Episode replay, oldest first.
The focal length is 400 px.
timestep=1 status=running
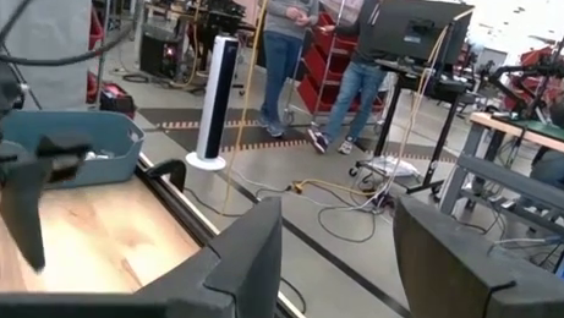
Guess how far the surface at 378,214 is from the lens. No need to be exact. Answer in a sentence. Seen from the camera, the surface at 378,214 lies at a depth of 2.8 m.
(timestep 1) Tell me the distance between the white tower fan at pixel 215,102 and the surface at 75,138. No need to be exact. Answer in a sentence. Measured point to point, the white tower fan at pixel 215,102 and the surface at 75,138 are 2.5 m apart.
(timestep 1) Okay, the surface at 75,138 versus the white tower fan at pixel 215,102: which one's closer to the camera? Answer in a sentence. Between the surface at 75,138 and the white tower fan at pixel 215,102, the one that comes first in depth is the surface at 75,138.
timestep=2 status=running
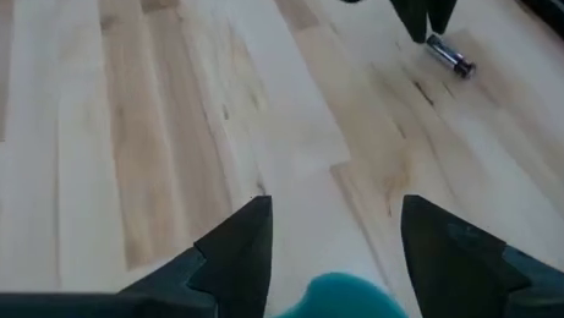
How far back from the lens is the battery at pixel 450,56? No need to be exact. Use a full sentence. The distance between the camera and the battery at pixel 450,56 comes out to 0.3 m.
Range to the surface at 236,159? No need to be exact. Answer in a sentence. Looking through the camera, the surface at 236,159 is about 0.3 m away.
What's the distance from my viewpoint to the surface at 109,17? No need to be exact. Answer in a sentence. The surface at 109,17 lies at roughly 0.4 m from the camera.
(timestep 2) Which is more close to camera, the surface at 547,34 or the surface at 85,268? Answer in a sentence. The nearer to the camera, of the surface at 547,34 and the surface at 85,268, is the surface at 85,268.
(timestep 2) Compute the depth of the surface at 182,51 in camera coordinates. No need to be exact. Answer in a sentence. The camera sees the surface at 182,51 at a depth of 0.4 m.
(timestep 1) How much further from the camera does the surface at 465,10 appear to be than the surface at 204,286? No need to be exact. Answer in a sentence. Along the optical axis, the surface at 465,10 lies beyond the surface at 204,286 by 2.5 m.
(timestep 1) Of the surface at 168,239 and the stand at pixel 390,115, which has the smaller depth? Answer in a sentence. Looking at the surface at 168,239 and the stand at pixel 390,115, the camera sits closer to the surface at 168,239.
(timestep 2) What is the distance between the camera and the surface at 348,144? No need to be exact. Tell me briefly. The surface at 348,144 sits 0.3 m from the camera.
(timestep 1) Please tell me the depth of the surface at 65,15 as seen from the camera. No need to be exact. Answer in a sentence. The distance between the lens and the surface at 65,15 is 2.1 m.
